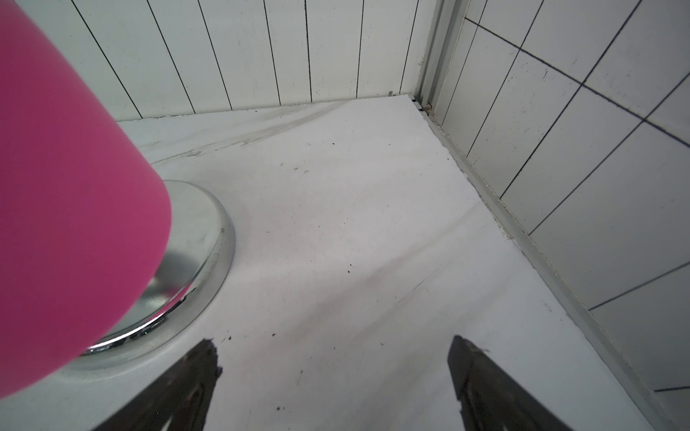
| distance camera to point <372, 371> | 6.1 inches |
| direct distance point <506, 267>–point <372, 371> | 5.6 inches |
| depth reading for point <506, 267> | 8.1 inches |
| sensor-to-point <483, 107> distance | 12.7 inches |
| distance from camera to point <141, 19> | 11.5 inches |
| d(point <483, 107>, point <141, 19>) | 17.4 inches |
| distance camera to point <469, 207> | 9.7 inches |
